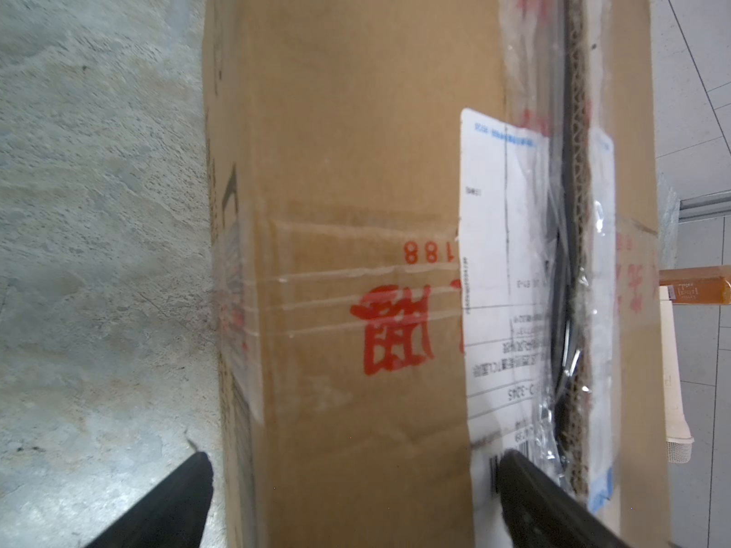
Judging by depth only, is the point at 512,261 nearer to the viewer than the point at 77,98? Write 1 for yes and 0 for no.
1

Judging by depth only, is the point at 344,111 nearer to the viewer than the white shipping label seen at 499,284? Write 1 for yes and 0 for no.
1

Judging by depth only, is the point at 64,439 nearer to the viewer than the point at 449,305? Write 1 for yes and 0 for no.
0

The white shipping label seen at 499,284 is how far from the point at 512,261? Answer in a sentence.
The segment joining the point at 512,261 and the white shipping label seen at 499,284 has a length of 1.0 cm.

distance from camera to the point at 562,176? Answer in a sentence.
The distance from the camera to the point at 562,176 is 11.2 cm.

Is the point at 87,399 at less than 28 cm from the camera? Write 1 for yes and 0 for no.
1

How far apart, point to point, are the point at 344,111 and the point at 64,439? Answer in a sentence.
The real-world distance between the point at 344,111 and the point at 64,439 is approximately 17.4 cm.

